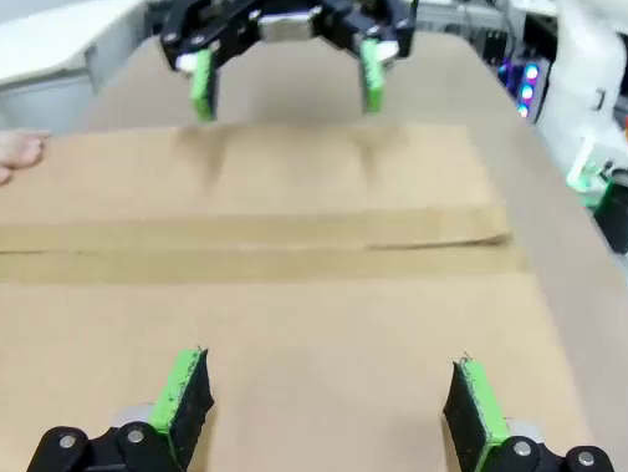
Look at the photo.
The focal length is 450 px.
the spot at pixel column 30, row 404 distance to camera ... 6 inches
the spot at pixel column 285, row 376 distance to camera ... 6 inches
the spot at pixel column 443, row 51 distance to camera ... 27 inches
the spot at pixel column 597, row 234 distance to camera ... 15 inches
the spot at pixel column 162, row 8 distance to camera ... 90 inches
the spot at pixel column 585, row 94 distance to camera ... 21 inches
